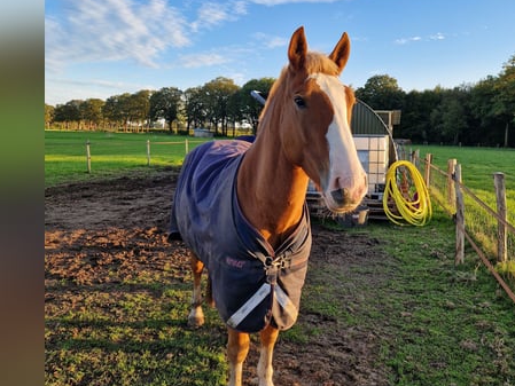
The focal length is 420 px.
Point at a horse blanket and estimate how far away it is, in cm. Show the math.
Location: (238, 243)
Endpoints: (189, 154), (283, 328)
Span in the image = sqrt((283 - 189)^2 + (328 - 154)^2) = 198 px
Physical span: about 98.7 cm
Depth = focal length * physical span / span in the image = 420 * 98.7 / 198 = 209.4 cm
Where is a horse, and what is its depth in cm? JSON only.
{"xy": [266, 212], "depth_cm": 202.3}
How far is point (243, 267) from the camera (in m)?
2.045
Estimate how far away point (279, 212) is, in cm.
201.5
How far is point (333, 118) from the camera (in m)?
1.713
